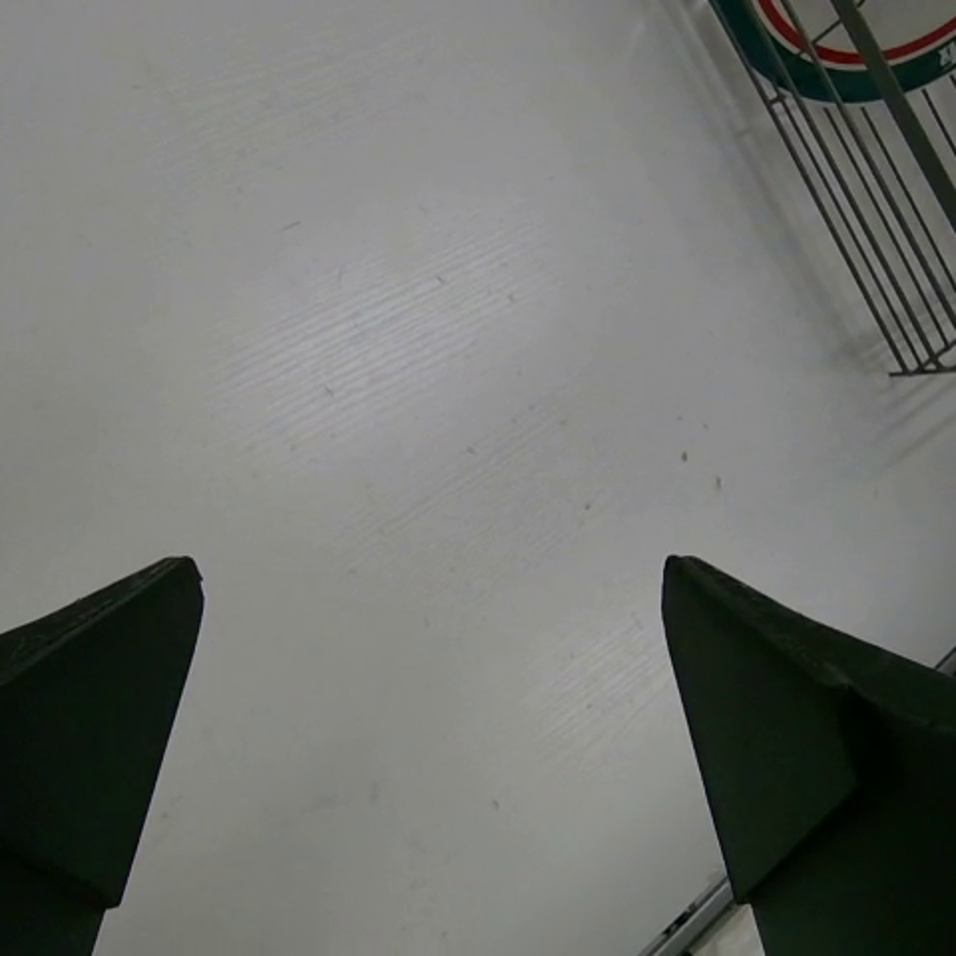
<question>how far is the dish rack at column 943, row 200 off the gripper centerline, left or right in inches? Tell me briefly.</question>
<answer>10.2 in right or so.</answer>
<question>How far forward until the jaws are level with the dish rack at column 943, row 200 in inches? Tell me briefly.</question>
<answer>11.2 in.</answer>
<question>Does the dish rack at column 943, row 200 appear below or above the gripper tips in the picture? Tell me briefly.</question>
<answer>The dish rack at column 943, row 200 appears above the gripper tips in the picture.</answer>
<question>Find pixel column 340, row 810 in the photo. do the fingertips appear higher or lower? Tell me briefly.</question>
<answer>In the photo, the fingertips appear higher than pixel column 340, row 810.</answer>
